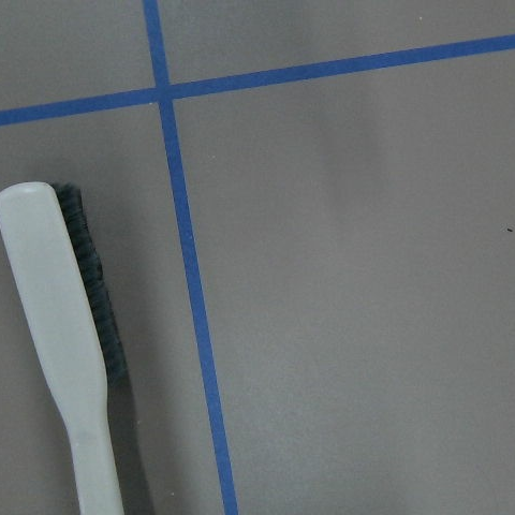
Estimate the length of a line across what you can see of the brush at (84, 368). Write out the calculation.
True span: about 19.5 cm
Edge pixels: (32, 182), (119, 489)
Apparent span = sqrt((119 - 32)^2 + (489 - 182)^2) = 319 px
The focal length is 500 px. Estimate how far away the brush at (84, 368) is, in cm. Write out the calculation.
Distance from the camera = focal length * true span / apparent span = 500 * 19.5 / 319 = 30.6 cm
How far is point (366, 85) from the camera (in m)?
0.353
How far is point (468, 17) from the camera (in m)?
0.352
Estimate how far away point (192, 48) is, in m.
0.348
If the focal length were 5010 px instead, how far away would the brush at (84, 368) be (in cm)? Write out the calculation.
Distance from the camera = focal length * true span / apparent span = 5010 * 19.5 / 319 = 306.3 cm
